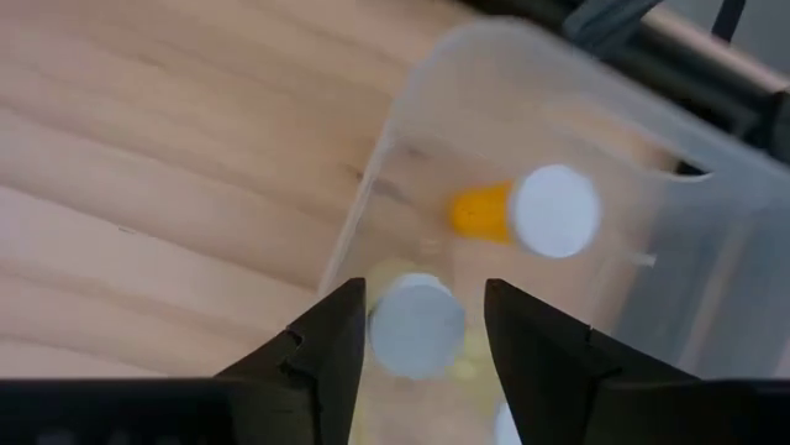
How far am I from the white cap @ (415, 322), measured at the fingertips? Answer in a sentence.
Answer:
The white cap @ (415, 322) lies roughly 0.9 cm from the fingertips.
